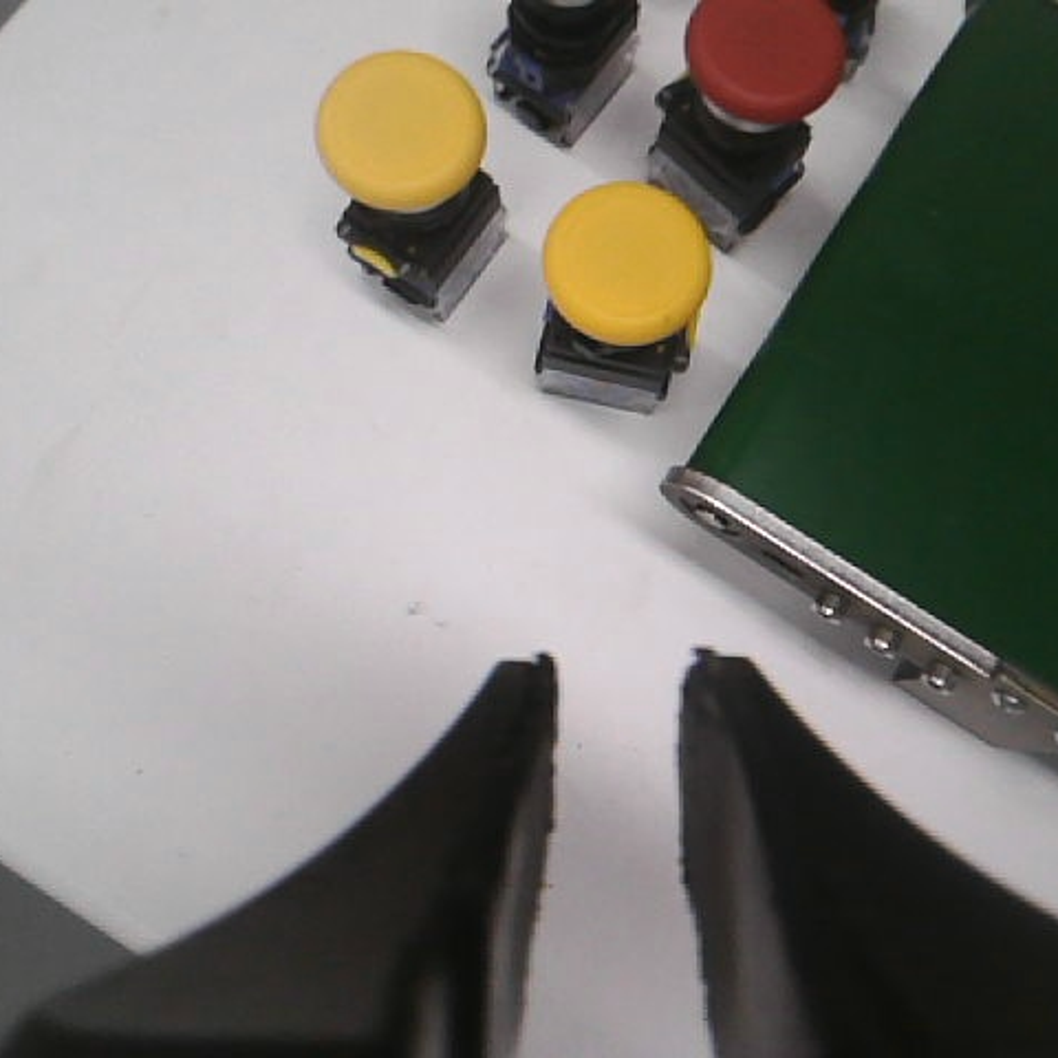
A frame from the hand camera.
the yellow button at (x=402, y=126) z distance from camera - 24.4 cm
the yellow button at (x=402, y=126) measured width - 3.7 cm
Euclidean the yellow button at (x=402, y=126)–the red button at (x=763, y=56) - 8.6 cm
